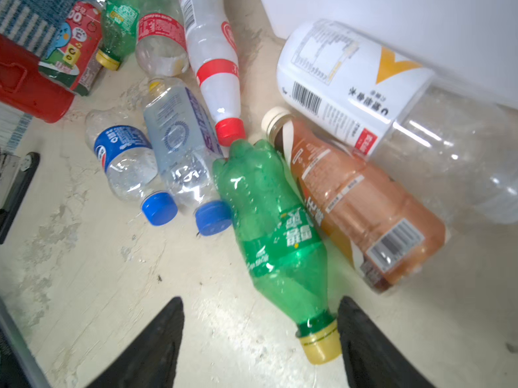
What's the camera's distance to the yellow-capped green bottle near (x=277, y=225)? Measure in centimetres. 15 centimetres
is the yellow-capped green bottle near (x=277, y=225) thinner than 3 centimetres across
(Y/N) N
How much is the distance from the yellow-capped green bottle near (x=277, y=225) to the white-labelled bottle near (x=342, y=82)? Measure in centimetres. 10 centimetres
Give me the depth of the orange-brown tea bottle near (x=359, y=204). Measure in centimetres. 14 centimetres
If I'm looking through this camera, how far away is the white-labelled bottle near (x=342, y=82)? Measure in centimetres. 15 centimetres
